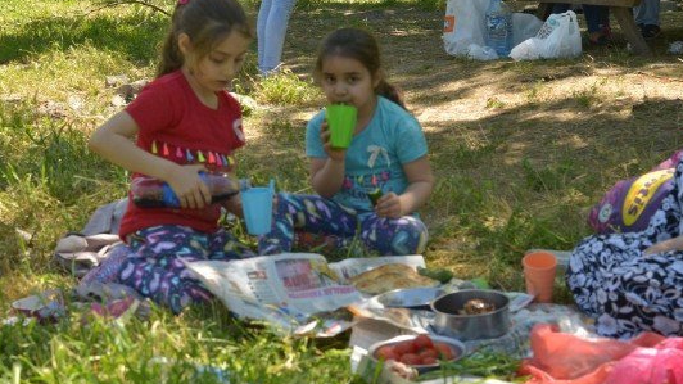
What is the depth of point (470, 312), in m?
3.24
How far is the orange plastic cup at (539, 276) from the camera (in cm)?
362.3
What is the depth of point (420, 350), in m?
3.07
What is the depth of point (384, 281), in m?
3.73
